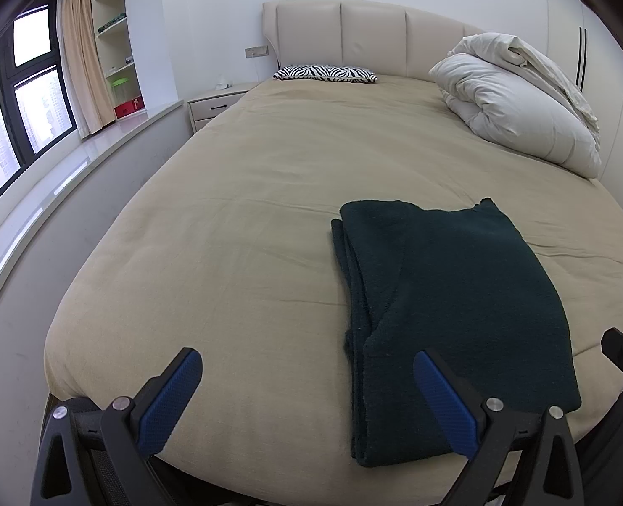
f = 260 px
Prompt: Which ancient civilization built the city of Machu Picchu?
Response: Machu Picchu was built by the Inca civilization.

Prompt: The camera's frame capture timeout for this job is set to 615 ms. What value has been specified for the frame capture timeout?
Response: The frame capture timeout is set to 615 ms.

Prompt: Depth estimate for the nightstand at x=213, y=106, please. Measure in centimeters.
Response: 156.1 centimeters

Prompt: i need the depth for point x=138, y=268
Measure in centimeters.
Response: 26.1 centimeters

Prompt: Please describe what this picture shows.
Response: The picture shows a bedroom seen from above the foot of a large bed with a beige sheet, on which lie a folded dark green cloth item, a bundled white duvet and a black-and-white striped pillow, with blue-padded gripper fingers in the foreground.

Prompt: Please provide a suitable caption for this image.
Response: A gripper approaches a folded dark cloth item on a neatly covered bed.

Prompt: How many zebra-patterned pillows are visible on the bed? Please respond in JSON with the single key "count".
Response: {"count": 1}

